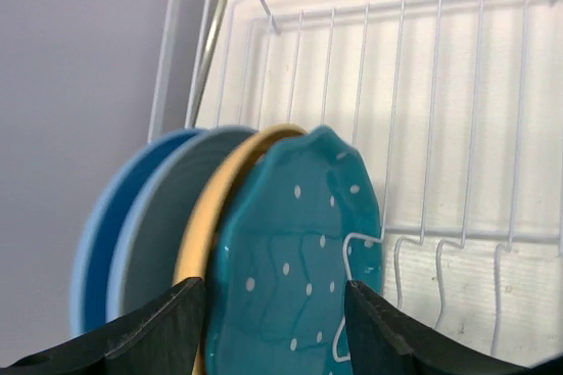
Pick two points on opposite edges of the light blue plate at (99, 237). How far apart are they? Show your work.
Physical size ≈ 10.6 cm
Edges: (70, 323), (163, 135)
Size in the image = sqrt((163 - 70)^2 + (323 - 135)^2) = 210 px
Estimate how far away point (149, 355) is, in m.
0.10
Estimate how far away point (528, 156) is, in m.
0.30
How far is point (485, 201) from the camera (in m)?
0.31
